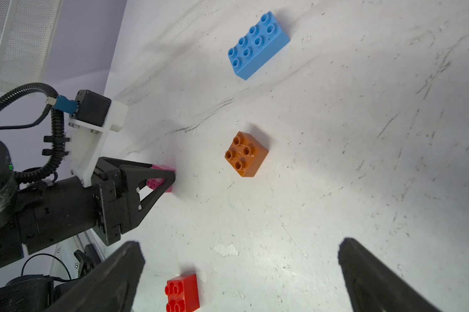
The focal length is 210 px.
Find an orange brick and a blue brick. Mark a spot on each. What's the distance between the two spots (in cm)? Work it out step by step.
Orange brick: pixel (246, 153), depth ≈ 20.8 cm
Blue brick: pixel (256, 47), depth ≈ 22.3 cm
Difference across the image ≈ 10.3 cm
Depth difference = 22.3 - 20.8 = 1.5 cm
Total distance = √(difference across the image² + depth difference²) = √(10.3² + 1.5²) = 10.4 cm
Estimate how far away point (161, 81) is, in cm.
37.5
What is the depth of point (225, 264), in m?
0.23
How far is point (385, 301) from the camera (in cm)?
6.6
